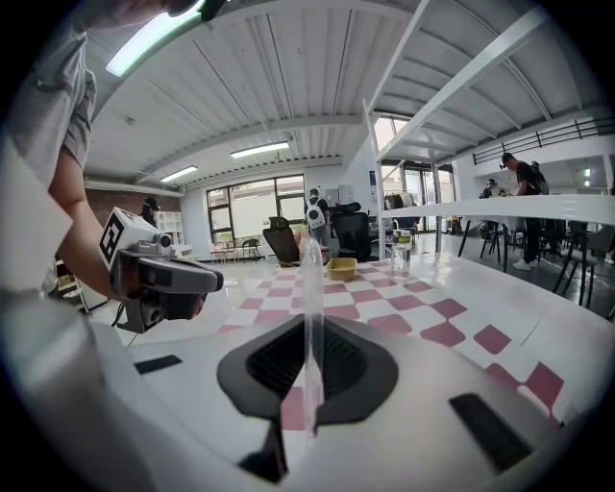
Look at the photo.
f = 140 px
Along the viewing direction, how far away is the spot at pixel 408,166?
424.4 cm
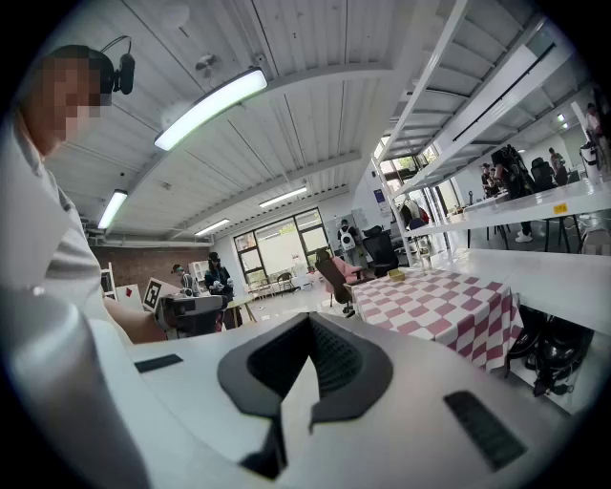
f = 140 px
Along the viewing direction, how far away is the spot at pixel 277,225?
466.9 cm
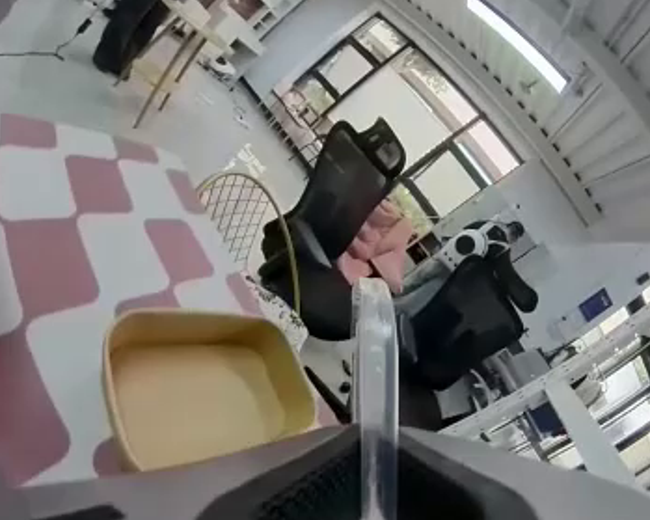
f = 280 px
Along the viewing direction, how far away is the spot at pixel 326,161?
118.7 cm
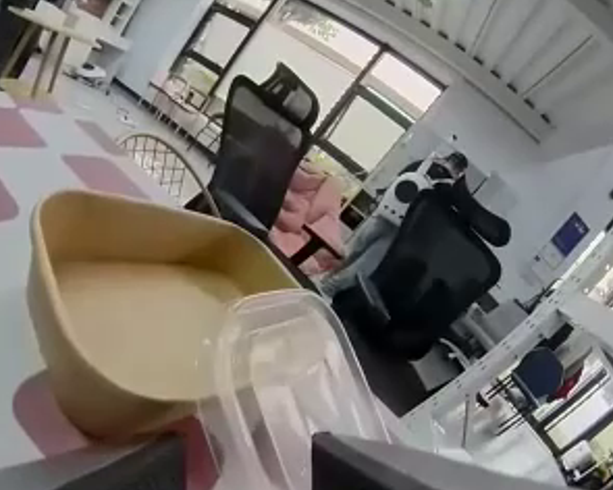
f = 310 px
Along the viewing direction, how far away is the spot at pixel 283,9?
386.7 cm
